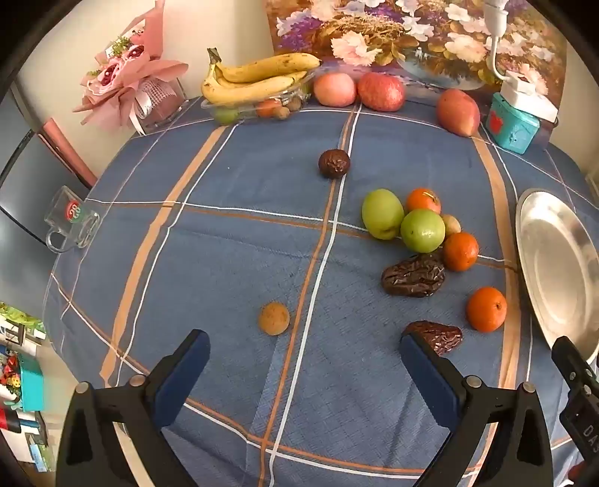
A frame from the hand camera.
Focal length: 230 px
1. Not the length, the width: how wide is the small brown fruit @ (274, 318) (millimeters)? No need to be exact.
25 mm
